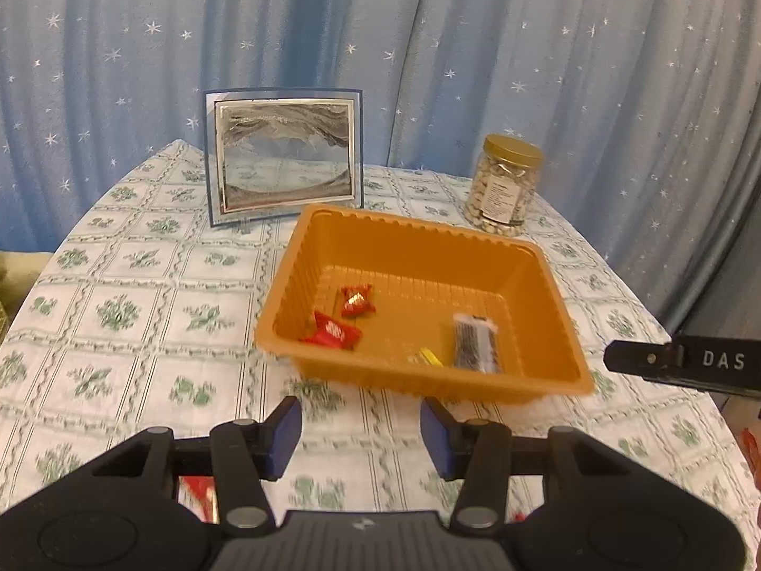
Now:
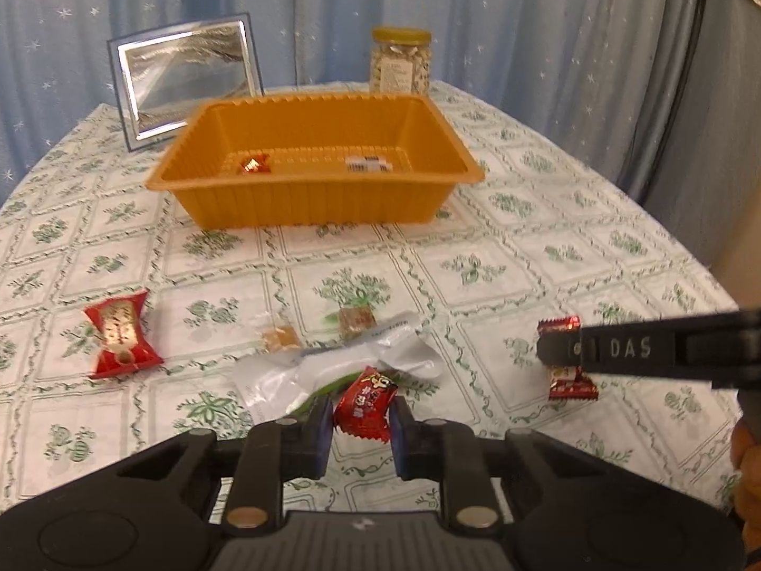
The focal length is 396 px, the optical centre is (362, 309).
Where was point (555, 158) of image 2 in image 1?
[635, 318]
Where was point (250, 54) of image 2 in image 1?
[356, 141]
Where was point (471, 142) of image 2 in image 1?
[564, 290]
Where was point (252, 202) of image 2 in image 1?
[367, 372]
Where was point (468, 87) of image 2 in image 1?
[550, 192]
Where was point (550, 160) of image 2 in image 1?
[631, 321]
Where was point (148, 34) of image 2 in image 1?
[249, 93]
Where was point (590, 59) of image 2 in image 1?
[668, 175]
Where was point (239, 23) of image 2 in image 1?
[350, 102]
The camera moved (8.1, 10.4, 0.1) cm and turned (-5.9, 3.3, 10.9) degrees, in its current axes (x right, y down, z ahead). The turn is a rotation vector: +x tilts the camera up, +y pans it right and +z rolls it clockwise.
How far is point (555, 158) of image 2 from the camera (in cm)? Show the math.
Match in image 1: (635, 318)
Lens distortion: too large to triangulate
Estimated depth ~ 47.8 cm
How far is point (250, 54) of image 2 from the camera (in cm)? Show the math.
Match in image 1: (356, 141)
Lens distortion: too large to triangulate
Estimated depth ~ 48.1 cm
